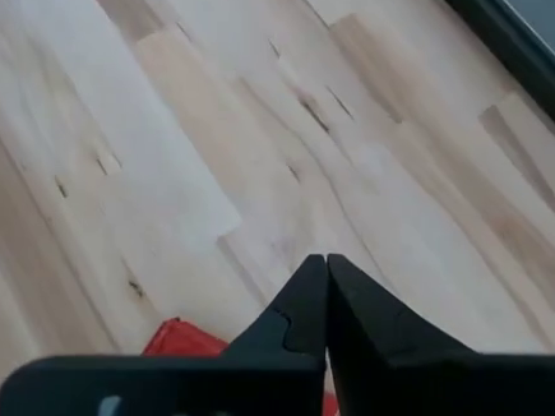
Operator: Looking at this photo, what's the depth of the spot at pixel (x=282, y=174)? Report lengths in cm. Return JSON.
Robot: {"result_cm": 26.3}
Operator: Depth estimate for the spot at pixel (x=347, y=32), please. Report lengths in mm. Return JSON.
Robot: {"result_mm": 300}
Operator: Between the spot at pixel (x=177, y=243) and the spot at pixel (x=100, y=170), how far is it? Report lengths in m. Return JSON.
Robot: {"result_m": 0.067}
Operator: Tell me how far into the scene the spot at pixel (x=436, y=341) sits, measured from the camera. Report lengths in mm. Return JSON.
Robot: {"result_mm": 62}
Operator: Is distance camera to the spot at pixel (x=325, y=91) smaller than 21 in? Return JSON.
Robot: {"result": true}
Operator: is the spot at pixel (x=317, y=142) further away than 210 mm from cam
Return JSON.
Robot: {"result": true}
